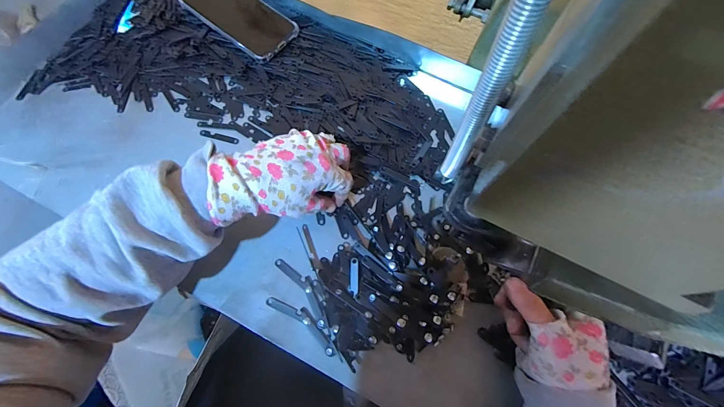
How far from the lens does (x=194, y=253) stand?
0.28 metres

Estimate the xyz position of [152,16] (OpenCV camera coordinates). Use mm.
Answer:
(-297, -265, 458)

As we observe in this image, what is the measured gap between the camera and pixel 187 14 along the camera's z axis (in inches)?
18.15

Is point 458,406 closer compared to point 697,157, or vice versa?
point 697,157

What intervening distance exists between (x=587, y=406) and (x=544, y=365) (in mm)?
36

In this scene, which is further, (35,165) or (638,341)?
(35,165)

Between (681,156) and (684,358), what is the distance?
0.39m

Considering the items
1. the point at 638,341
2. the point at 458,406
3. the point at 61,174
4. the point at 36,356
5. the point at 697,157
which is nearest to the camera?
the point at 697,157

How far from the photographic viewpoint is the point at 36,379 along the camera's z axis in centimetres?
22.0

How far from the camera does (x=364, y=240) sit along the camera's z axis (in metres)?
0.37

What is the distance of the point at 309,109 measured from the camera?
1.385 ft

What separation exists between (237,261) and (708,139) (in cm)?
36.6

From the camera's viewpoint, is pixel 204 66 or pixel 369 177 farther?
pixel 204 66

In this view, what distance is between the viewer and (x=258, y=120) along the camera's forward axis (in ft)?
1.38

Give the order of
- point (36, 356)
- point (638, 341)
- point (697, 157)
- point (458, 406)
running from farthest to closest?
point (458, 406), point (36, 356), point (638, 341), point (697, 157)

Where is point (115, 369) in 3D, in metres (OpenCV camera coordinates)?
(-0.343, 0.230, 0.448)

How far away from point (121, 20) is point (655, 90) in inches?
24.17

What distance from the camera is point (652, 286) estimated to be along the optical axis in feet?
0.41

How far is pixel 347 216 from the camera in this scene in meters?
0.38

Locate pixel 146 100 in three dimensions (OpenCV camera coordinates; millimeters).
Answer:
(-290, -138, 433)

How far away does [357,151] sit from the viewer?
0.40m

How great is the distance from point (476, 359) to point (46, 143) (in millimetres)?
572

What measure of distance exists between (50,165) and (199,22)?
268 millimetres
